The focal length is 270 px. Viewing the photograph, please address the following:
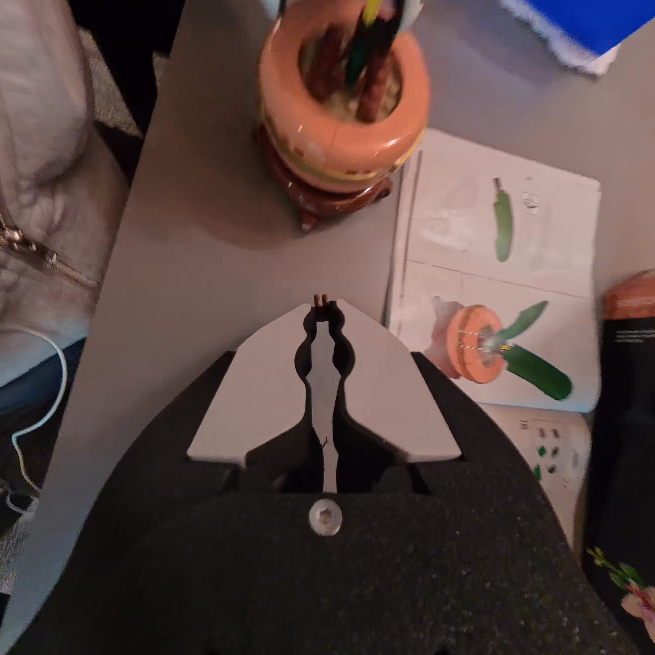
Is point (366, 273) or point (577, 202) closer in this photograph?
point (366, 273)

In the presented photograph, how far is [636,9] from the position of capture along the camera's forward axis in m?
0.20

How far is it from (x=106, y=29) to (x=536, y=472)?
49.8 centimetres

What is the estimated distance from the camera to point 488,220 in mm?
213

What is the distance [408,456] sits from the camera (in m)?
0.06

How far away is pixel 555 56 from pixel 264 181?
0.27m

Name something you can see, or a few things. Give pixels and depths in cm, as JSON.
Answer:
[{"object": "orange flower pot", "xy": [342, 117], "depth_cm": 12.0}, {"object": "grey table", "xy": [212, 276], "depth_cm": 17.4}]

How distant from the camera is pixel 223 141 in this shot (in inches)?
7.02

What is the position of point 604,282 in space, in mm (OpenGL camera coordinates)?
(235, 38, -233)

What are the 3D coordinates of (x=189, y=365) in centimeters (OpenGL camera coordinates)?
(-8.5, -2.4, -17.0)

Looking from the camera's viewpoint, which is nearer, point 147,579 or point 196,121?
point 147,579

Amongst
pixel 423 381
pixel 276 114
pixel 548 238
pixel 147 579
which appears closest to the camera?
pixel 147 579

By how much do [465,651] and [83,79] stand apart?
0.813 ft

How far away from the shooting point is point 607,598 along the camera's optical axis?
7.76 inches

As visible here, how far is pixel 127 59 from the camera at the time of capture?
0.30 m

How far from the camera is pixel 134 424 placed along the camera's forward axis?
162 millimetres

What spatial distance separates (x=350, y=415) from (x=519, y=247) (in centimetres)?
22.4

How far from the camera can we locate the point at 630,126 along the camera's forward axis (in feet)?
0.81
